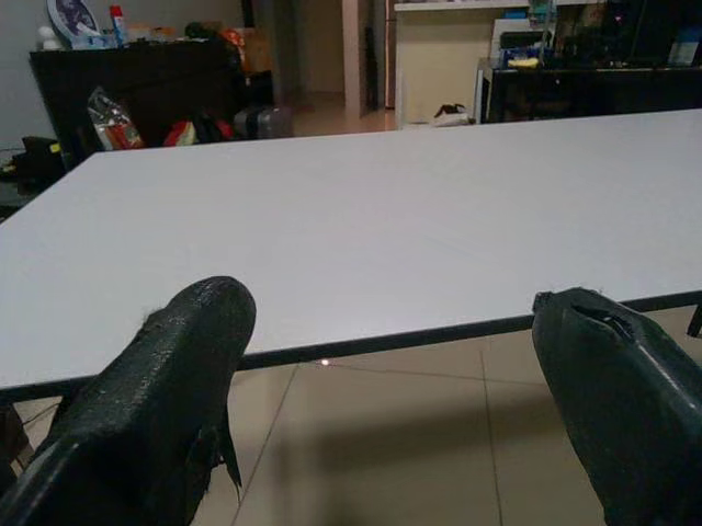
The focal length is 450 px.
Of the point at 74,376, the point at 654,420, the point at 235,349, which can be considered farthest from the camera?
the point at 74,376

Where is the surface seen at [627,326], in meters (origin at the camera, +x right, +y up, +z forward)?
(0.046, -0.010, 0.074)

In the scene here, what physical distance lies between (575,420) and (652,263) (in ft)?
1.328

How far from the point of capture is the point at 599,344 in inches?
3.02

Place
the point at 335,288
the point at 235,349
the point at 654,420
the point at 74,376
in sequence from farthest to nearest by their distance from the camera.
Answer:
the point at 335,288, the point at 74,376, the point at 235,349, the point at 654,420

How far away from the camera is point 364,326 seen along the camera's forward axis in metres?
0.347

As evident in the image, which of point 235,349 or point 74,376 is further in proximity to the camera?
point 74,376

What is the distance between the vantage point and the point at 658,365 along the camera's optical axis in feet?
0.217

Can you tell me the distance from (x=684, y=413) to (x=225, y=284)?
0.264ft

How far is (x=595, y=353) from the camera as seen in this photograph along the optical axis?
0.077m

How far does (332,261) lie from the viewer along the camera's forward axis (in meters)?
0.434

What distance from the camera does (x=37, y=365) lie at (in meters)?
0.312

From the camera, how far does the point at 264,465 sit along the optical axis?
0.942 meters

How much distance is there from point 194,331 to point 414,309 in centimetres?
29.9

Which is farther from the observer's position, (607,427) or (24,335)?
(24,335)

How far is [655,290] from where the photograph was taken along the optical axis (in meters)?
0.377

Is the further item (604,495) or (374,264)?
(374,264)

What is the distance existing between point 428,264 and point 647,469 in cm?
35.9

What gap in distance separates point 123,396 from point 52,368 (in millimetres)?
309

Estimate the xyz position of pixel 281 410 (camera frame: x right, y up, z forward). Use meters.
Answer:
(-0.168, -0.351, 1.069)

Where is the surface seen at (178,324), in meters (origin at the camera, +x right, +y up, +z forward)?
(-0.029, -0.010, 0.075)

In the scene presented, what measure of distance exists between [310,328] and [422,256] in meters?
0.144

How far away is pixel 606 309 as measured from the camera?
8.0 cm
